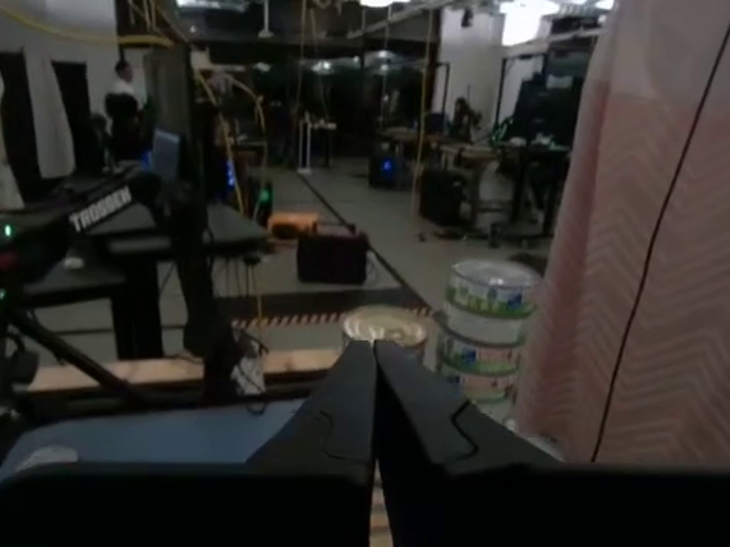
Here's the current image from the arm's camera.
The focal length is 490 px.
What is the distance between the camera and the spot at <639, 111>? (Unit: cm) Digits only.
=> 152.7
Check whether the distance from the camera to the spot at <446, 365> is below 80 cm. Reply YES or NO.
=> YES.
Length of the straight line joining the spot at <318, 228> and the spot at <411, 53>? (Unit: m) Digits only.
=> 2.753
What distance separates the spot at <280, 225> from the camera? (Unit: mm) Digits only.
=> 4223
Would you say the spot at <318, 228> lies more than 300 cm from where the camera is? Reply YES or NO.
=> YES.
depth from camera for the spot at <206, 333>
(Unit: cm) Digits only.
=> 81.9
